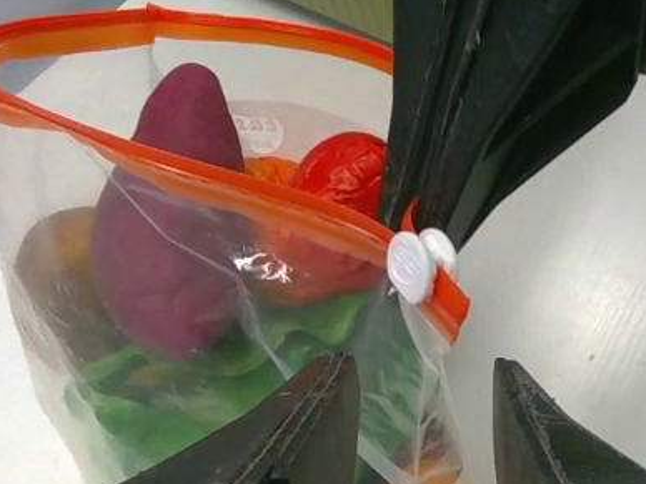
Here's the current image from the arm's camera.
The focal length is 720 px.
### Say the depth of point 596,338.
~39.2 cm

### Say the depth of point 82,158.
~19.9 cm

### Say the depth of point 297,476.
~9.8 cm

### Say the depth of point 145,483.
~8.6 cm

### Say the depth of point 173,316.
~20.6 cm

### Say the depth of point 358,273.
~17.0 cm

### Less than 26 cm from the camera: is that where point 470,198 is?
yes

